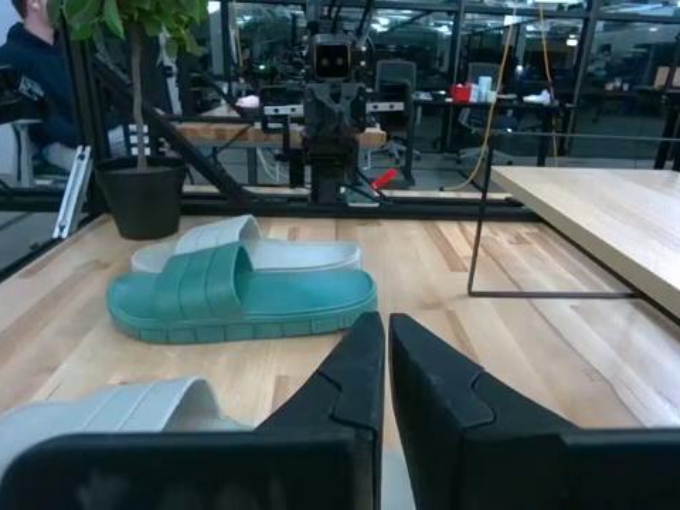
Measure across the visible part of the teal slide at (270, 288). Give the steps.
True size ≈ 25.5 cm
Opposite edges: (106, 300), (372, 281)
Size in pixels = √((372 - 106)² + (300 - 281)²) = 267 px
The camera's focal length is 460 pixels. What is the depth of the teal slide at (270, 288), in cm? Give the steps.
Distance from the camera = focal length · true size / size in pixels = 460 · 25.5 / 267 = 43.9 cm
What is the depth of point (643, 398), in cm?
37.3
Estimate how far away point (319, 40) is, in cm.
60.2
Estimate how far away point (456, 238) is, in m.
0.701
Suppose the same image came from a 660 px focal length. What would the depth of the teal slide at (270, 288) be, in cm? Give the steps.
Distance from the camera = focal length · true size / size in pixels = 660 · 25.5 / 267 = 63.0 cm
